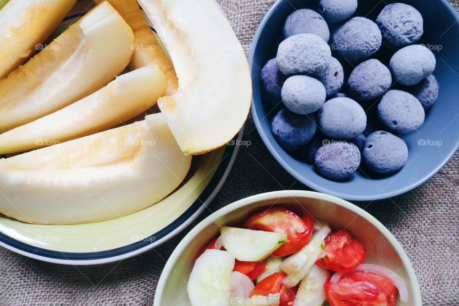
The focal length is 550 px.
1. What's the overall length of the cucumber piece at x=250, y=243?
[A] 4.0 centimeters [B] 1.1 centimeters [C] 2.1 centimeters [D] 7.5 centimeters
[A]
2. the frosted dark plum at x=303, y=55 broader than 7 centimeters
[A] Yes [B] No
[B]
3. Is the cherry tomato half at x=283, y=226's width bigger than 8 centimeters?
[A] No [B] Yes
[A]
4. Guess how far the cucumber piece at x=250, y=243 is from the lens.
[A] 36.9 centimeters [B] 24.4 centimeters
[A]
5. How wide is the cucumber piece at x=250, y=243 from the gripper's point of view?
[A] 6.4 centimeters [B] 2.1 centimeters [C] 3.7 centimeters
[B]
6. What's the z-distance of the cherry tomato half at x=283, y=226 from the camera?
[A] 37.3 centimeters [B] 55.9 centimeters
[A]
